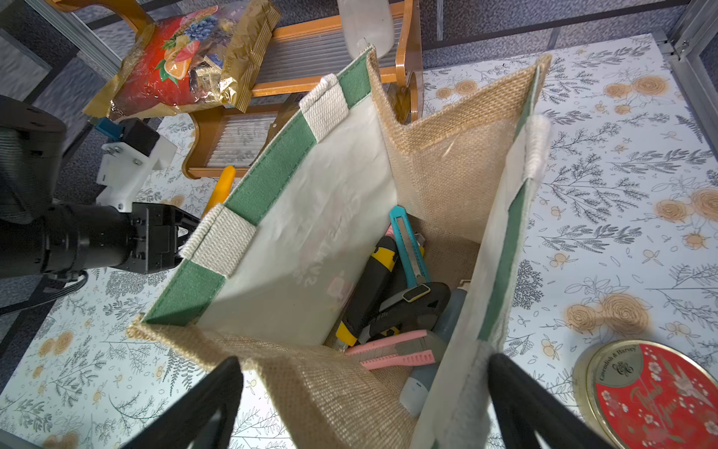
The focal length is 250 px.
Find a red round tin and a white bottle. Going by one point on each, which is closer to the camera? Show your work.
Red round tin: at (647, 395), depth ≈ 22.3 cm
White bottle: at (367, 24), depth ≈ 30.2 cm
Depths: 22.3 < 30.2
Closer: red round tin
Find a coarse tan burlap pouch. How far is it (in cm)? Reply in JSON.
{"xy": [467, 158], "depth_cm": 20.7}
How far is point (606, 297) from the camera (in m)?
0.292
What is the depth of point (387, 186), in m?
0.339
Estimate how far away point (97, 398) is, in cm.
39.8
